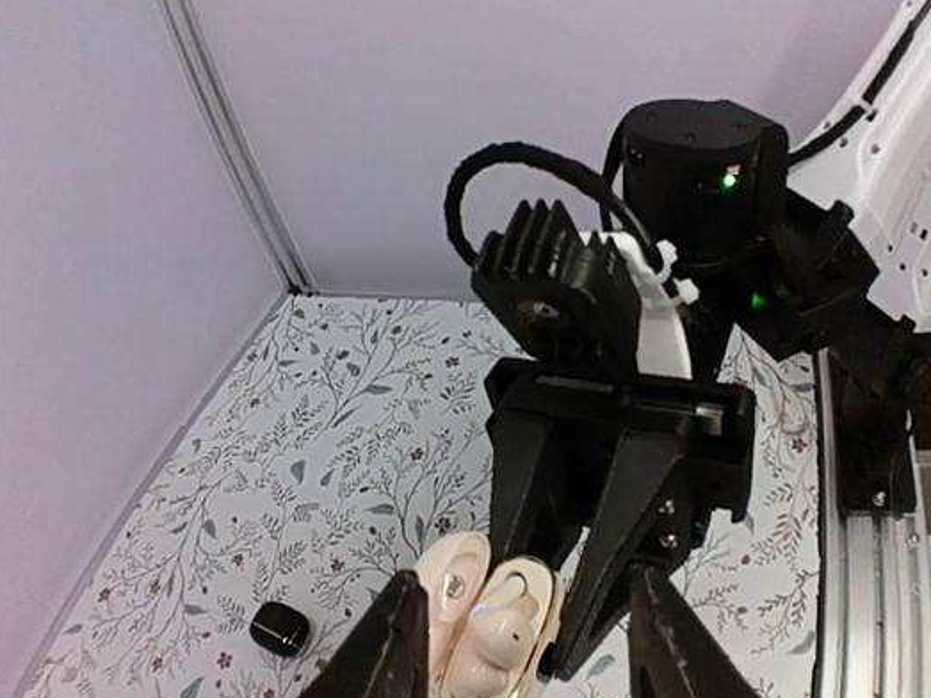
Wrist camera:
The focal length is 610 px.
<question>How far away is the charging case at (451, 570) from the hand's fingertips (metres)? Tell me briefly.</question>
<answer>Around 0.073 metres, I'd say.</answer>
